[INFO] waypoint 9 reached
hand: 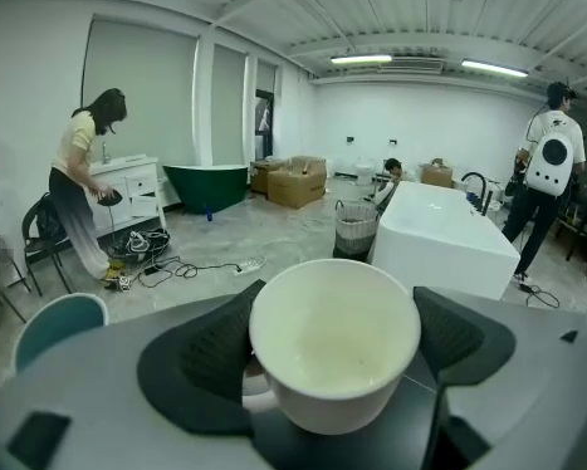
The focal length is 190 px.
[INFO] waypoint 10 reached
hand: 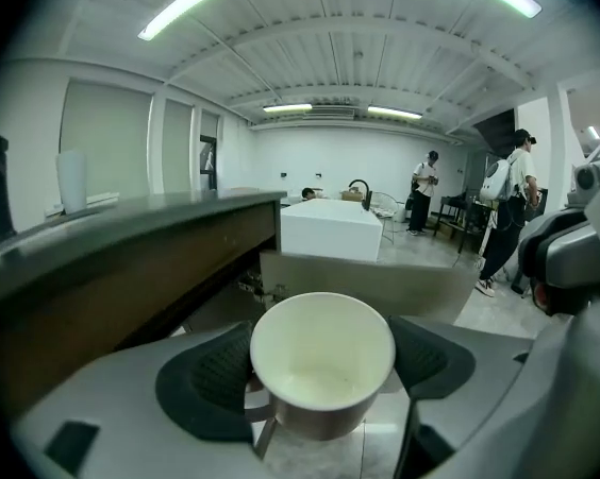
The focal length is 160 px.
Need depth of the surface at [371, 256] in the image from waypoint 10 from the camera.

3.3 feet

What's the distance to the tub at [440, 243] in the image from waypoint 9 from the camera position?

2.5 feet

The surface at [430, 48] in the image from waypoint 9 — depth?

6.0 feet

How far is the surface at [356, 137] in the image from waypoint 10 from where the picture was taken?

13.4 feet

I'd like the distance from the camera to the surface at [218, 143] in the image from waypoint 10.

12.4 feet

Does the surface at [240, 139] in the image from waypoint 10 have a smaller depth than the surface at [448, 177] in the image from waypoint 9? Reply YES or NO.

NO

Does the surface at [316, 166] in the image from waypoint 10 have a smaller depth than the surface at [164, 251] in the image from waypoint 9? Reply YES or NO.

NO

